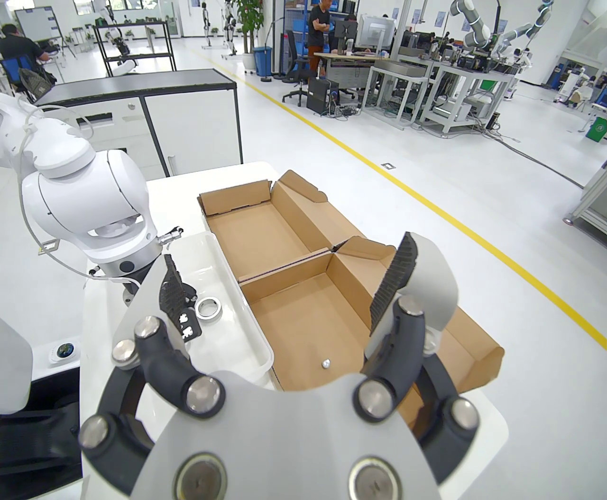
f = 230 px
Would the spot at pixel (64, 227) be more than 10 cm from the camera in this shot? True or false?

true

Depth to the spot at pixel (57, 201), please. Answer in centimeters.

21.2 cm

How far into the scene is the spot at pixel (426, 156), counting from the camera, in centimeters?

263.5 cm

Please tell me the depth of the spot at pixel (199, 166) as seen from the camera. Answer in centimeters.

112.3 cm

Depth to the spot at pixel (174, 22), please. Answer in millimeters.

4924 mm

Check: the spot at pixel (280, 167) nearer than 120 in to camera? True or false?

true

